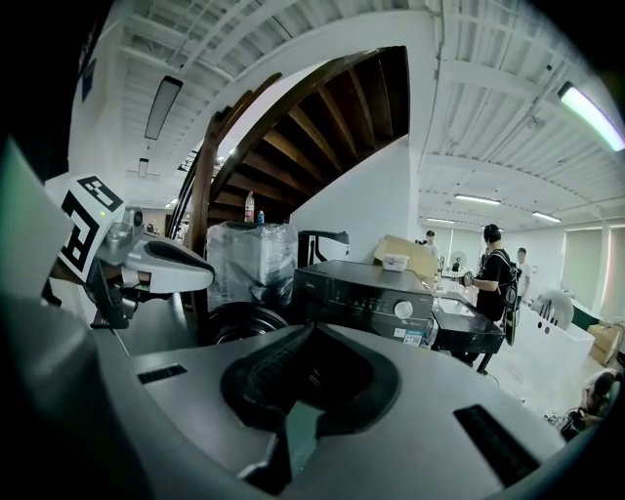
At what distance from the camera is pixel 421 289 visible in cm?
48.1

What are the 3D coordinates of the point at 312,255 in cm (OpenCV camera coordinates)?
(-3.4, 4.6, 160.8)

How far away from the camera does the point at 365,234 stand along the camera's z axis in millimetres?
1840

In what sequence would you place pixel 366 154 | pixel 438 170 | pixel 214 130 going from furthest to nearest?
pixel 438 170
pixel 366 154
pixel 214 130

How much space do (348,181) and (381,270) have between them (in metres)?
1.496

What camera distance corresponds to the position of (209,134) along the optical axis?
3.553ft

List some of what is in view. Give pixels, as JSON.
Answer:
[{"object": "dark ring", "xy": [234, 323]}]

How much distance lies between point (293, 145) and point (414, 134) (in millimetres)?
1462

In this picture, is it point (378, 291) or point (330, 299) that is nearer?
point (378, 291)

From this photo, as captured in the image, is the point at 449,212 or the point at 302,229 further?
the point at 449,212

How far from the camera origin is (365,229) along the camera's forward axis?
183.6 centimetres

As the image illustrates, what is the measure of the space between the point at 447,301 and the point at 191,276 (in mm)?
1773

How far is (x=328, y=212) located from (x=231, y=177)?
50.02 inches

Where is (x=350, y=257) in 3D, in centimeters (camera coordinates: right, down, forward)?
(45.2, 8.2, 192.9)

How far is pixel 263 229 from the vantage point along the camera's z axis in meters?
0.882

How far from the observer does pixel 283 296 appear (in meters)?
1.077

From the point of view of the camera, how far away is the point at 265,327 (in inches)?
23.95

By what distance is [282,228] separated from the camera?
1.008 metres
